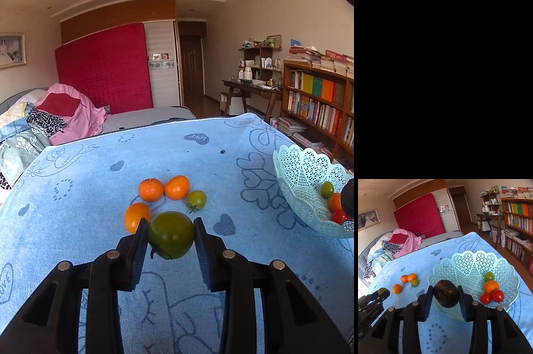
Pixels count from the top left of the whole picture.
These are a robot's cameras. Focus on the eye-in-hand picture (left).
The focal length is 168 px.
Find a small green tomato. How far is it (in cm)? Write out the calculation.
Pixel: (196, 200)
Edge pixels: (188, 206), (205, 193)
Size in pixels = sqrt((205 - 188)^2 + (206 - 193)^2) = 21 px
Physical size ≈ 3.1 cm
Distance = focal length * physical size / size in pixels = 168 * 3.1 / 21 = 24.8 cm
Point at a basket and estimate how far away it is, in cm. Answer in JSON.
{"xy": [300, 174], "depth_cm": 25.0}
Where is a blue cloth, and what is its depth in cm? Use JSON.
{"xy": [77, 218], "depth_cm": 23.4}
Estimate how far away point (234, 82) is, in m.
1.91
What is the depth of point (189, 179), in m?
0.30
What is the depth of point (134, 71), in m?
2.43
